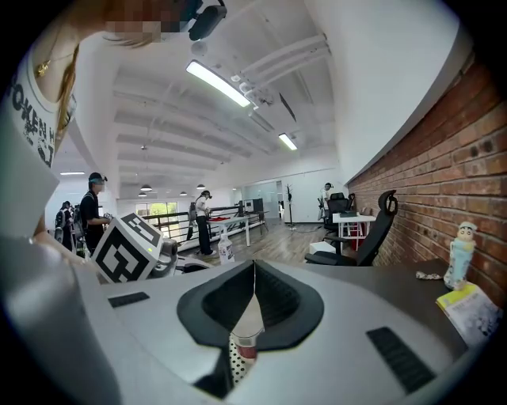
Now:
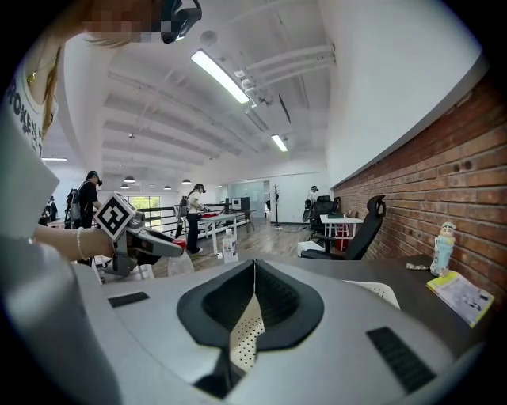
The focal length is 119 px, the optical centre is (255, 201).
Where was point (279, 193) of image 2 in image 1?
[292, 192]
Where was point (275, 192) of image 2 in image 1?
[287, 192]
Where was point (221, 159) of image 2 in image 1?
[232, 163]
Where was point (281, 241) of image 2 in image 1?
[294, 242]
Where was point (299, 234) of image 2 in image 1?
[314, 234]
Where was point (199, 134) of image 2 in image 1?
[208, 140]
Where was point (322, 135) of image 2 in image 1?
[331, 130]
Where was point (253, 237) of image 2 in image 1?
[266, 239]
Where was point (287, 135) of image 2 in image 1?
[295, 133]
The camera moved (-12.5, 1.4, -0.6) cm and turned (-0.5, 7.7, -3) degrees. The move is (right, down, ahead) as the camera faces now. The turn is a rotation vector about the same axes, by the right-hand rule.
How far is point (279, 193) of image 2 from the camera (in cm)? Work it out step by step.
Match in image 1: (292, 192)
Lens distortion: small
Without the rotation = (292, 192) rotated by (0.5, -7.7, 3) degrees = (276, 193)
Disparity in x = 276 - 279 = -3 px, too small to triangulate
Estimated depth ≈ 519.4 cm
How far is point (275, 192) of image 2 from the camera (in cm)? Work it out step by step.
Match in image 1: (287, 192)
Lens distortion: small
Without the rotation = (287, 192) rotated by (0.5, -7.7, 3) degrees = (271, 192)
Disparity in x = 271 - 275 = -4 px, too small to triangulate
Estimated depth ≈ 521.3 cm
